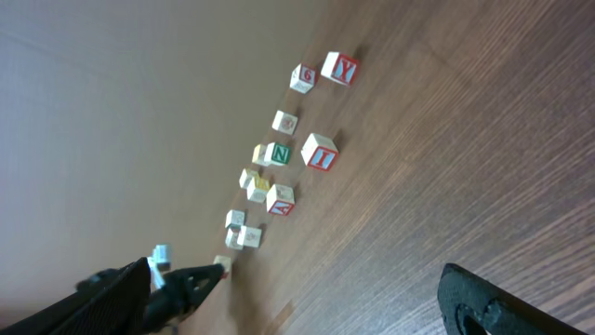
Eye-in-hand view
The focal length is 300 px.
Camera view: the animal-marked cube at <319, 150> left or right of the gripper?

Right.

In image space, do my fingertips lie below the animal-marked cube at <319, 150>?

Yes.

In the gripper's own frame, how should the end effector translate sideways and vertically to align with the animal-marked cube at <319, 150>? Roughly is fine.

Right: 3 centimeters, then down: 5 centimeters.

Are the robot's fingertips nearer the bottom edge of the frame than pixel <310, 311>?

No.

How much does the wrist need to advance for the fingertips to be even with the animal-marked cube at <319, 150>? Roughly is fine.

About 24 centimeters.

